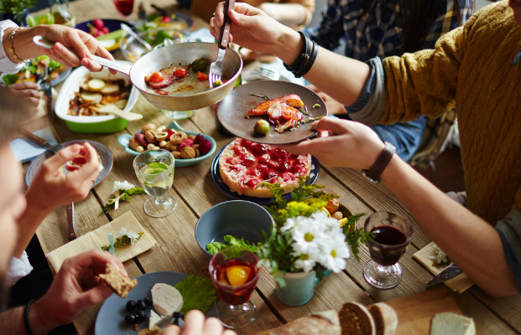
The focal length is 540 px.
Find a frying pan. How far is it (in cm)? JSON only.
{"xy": [172, 59], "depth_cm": 124.0}
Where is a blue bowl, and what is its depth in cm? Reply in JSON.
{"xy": [179, 161], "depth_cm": 127.6}
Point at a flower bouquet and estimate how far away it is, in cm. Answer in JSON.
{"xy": [308, 234], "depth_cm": 88.2}
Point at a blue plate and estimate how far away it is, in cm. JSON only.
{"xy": [251, 198], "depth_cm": 120.0}
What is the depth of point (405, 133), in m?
1.581
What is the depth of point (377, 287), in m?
1.033
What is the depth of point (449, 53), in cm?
122.3
